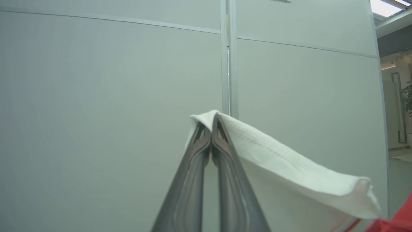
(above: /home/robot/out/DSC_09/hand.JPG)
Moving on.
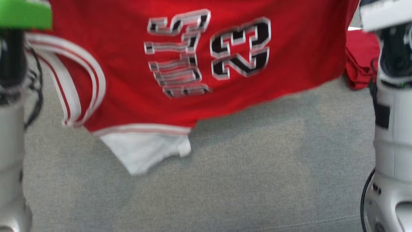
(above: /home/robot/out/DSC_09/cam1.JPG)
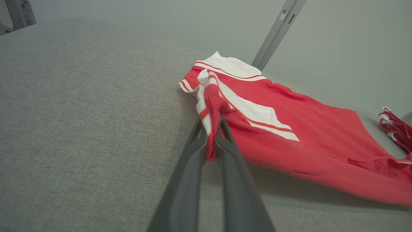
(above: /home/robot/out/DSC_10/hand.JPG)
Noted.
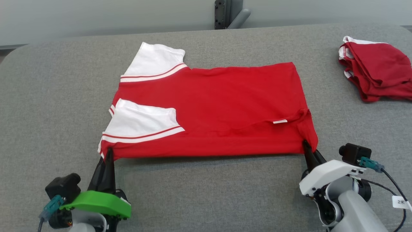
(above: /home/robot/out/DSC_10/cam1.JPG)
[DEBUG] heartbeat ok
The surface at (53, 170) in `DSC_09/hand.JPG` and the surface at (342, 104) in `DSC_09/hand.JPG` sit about 109.4 cm from each other.
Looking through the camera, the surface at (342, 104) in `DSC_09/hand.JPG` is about 69.8 cm away.
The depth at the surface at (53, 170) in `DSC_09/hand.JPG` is 41.0 cm.
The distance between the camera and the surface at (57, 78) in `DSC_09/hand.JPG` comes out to 42.1 cm.
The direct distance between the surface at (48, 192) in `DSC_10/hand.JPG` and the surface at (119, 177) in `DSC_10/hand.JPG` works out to 4.8 cm.
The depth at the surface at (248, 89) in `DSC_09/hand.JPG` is 58.9 cm.
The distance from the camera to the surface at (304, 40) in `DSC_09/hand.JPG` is 67.2 cm.
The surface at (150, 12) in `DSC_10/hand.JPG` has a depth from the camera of 55.5 cm.
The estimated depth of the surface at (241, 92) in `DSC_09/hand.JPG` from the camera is 58.0 cm.
